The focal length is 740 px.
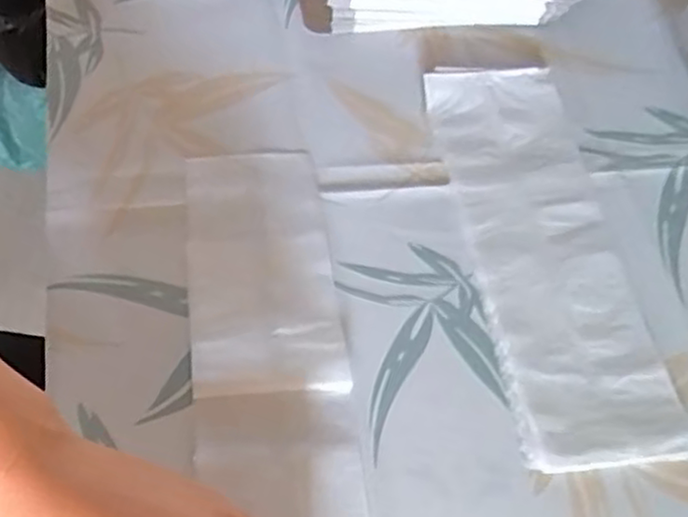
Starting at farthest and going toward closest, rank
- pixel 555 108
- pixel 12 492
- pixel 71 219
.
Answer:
pixel 555 108, pixel 71 219, pixel 12 492

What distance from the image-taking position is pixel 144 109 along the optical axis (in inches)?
17.96

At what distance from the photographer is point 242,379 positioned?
1.182 feet

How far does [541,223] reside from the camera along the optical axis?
1.457 ft

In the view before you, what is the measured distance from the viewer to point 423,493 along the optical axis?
13.70 inches

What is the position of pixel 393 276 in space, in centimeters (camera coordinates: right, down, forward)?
(2.7, 1.1, 41.4)

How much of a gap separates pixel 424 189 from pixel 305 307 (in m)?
0.111

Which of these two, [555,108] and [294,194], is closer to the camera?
[294,194]

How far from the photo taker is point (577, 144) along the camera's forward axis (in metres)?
0.485

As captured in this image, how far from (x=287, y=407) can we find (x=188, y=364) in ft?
0.182

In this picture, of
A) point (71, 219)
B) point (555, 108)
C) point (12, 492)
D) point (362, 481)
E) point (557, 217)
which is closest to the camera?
point (12, 492)

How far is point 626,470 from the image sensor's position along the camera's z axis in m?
0.366

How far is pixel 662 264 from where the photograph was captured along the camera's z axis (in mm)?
446

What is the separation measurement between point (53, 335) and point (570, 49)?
15.24 inches

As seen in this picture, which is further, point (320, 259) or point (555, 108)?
point (555, 108)

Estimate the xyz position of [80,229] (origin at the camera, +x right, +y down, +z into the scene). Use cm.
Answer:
(-14.6, -1.7, 39.8)

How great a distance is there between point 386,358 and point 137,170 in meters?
0.183

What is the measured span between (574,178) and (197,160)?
0.744 feet

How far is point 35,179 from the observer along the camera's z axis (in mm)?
1010

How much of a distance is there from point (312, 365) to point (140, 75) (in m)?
0.232

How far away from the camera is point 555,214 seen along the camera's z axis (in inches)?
17.67

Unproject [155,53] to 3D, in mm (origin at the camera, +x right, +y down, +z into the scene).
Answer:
(-125, -135, 488)

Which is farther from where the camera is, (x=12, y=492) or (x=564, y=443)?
(x=564, y=443)
